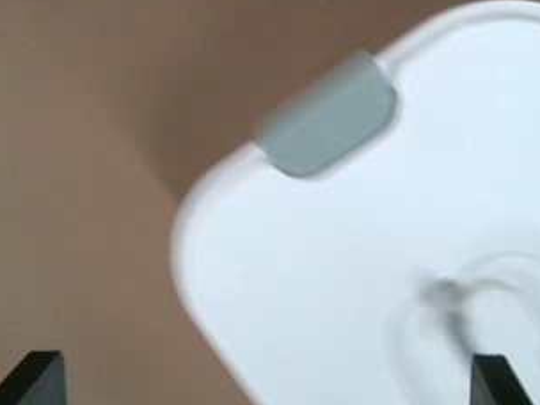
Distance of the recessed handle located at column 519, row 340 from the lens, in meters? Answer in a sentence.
From where the picture was taken, the recessed handle located at column 519, row 340 is about 0.321 m away.
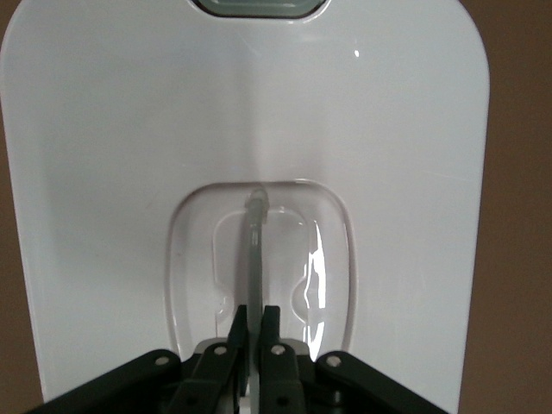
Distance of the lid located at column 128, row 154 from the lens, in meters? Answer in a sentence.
From where the picture was taken, the lid located at column 128, row 154 is about 0.170 m away.
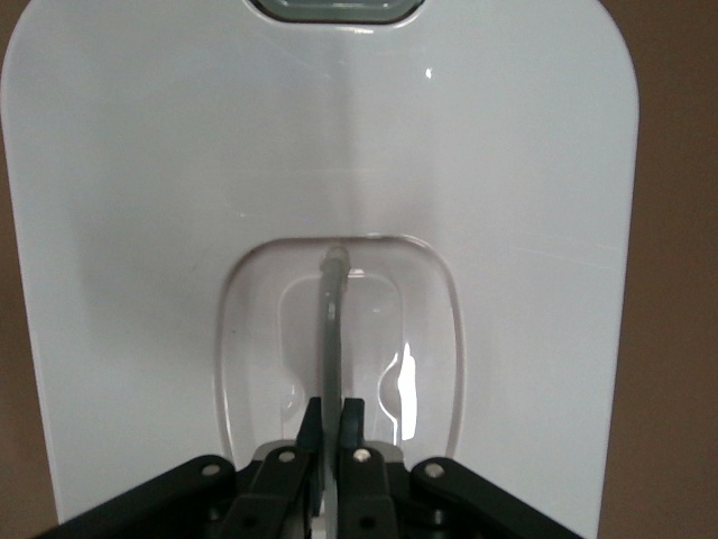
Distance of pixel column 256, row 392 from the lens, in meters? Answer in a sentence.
From where the picture was taken, pixel column 256, row 392 is about 0.186 m away.
